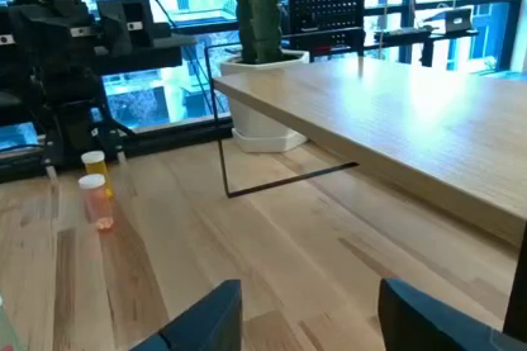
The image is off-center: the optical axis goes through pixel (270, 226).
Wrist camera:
[request] Suppose the fingertips of the gripper sit at the origin. Along the camera axes, x right, y down, z forward, where is the bottle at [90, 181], in centimetres?
[reply] (-21.4, -6.5, 33.6)
